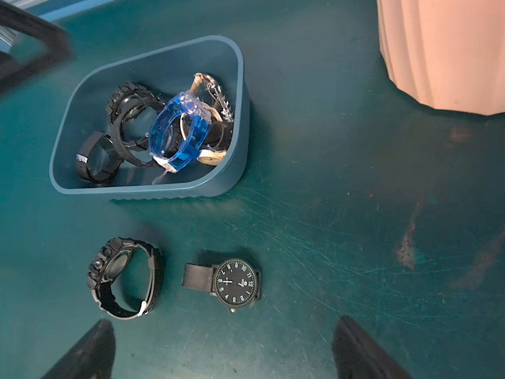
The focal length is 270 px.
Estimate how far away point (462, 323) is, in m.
0.192
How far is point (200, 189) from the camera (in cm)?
24.6
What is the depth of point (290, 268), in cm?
24.8
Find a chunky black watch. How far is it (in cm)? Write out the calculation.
Position in the image: (111, 260)
Edge pixels: (88, 271), (161, 286)
Apparent span = sqrt((161 - 88)^2 + (286 - 271)^2) = 75 px
Real span: about 7.4 cm
Depth = focal length * real span / apparent span = 270 * 7.4 / 75 = 26.6 cm
